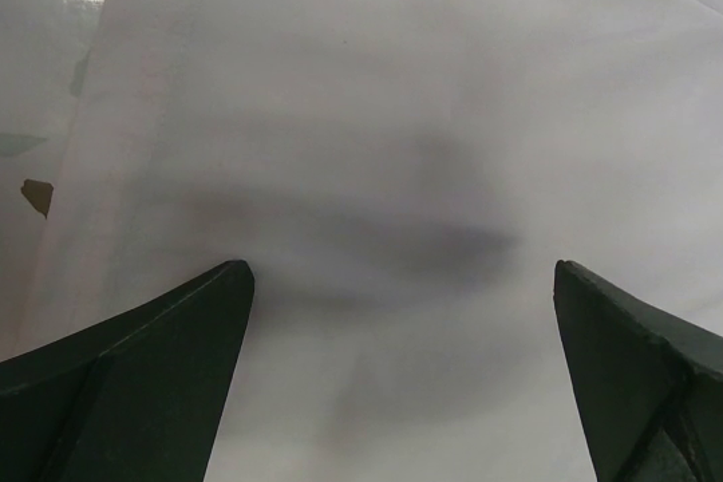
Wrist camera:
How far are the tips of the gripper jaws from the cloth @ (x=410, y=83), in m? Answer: About 0.054 m from the cloth @ (x=410, y=83).
